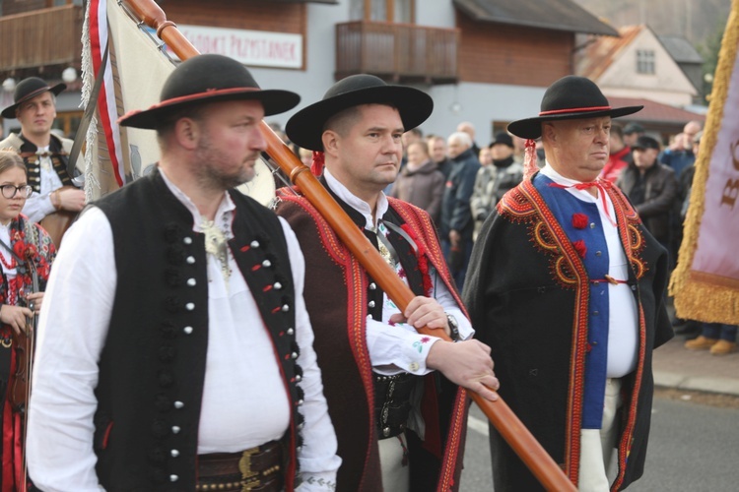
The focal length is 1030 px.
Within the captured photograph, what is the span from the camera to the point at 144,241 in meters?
2.51

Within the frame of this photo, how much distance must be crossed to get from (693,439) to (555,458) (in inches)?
117

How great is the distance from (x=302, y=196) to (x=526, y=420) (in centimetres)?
143

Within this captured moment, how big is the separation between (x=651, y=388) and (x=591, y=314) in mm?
487

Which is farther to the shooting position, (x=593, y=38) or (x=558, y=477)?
(x=593, y=38)

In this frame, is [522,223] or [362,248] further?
[522,223]

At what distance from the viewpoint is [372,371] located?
344 centimetres

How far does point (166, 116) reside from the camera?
2604 millimetres

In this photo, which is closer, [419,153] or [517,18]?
[419,153]

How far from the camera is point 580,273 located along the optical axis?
4.15m

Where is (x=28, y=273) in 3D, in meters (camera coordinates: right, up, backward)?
(-1.60, -0.13, -4.80)

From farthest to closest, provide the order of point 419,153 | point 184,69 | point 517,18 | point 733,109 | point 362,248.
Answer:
point 517,18, point 419,153, point 733,109, point 362,248, point 184,69

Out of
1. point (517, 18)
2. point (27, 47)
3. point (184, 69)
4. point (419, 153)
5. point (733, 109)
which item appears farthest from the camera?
point (517, 18)

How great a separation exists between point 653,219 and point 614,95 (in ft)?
125

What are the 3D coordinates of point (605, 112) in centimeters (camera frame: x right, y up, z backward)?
(96, 54, -417)

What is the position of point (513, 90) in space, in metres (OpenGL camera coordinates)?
(4.17, 4.52, -29.73)

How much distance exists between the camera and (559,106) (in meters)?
4.22

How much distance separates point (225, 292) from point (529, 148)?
236 centimetres

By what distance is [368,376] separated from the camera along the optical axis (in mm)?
3371

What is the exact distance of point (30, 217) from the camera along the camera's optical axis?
19.7 feet

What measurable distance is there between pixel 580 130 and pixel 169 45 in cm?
170

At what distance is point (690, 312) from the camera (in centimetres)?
452

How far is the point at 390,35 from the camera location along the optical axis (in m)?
26.7
